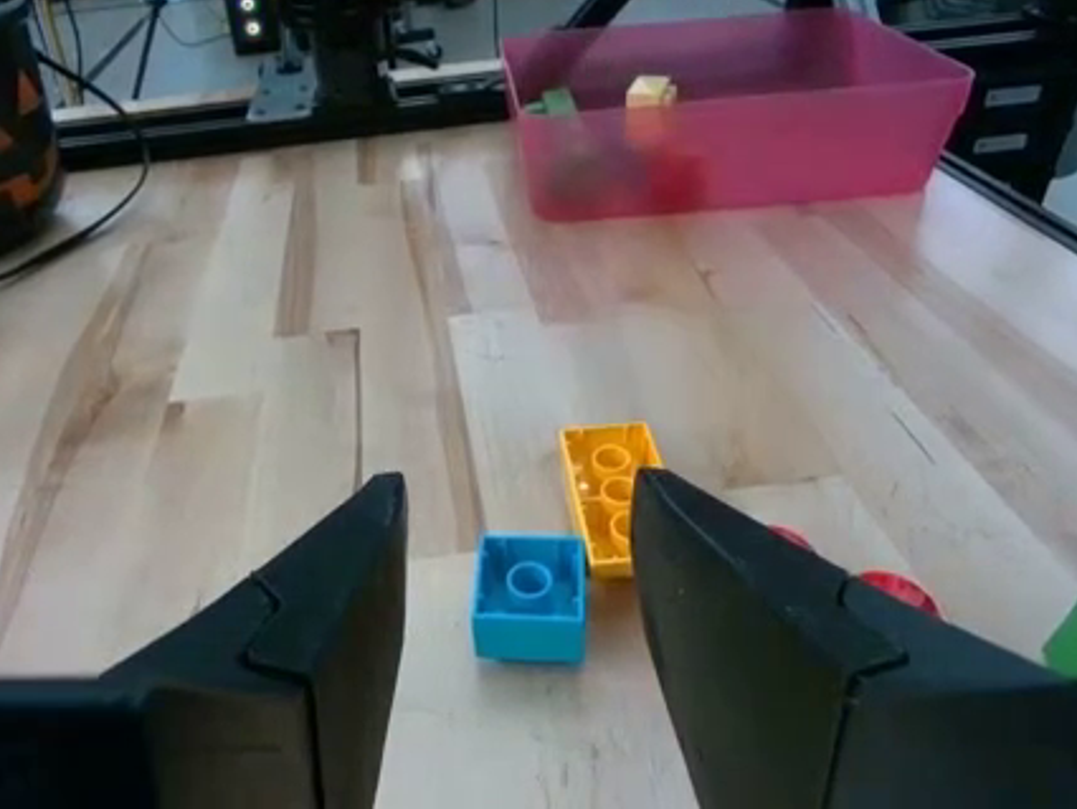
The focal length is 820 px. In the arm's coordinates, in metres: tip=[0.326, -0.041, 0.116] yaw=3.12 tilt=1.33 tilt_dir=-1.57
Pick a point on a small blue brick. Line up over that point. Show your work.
Small blue brick: pixel (530, 566)
Going straight down, the gripper lands: below the picture
Error right in the picture ≈ 0.005 m
Error up in the picture ≈ 0.088 m
Picture right, in the arm's axes = (cos(yaw), sin(yaw)) = (cos(3.12), sin(3.12)) = (-1.000, 0.022)
Picture up, in the arm's axes = (-sin(yaw), cos(yaw)) = (-0.022, -1.000)
Move = error right × picture right + error up × picture up = 0.005 × (-1.000, 0.022) + 0.088 × (-0.022, -1.000) = (-0.007, -0.088) m
New position = tip + move = (0.326, -0.041) + (-0.007, -0.088) = (0.319, -0.129) m
Distance to move = √((-0.007)² + (-0.088)²) = 0.088 m
Lined up to begin with (within 0.02 m)? 0.088 ≥ 0.02, so no
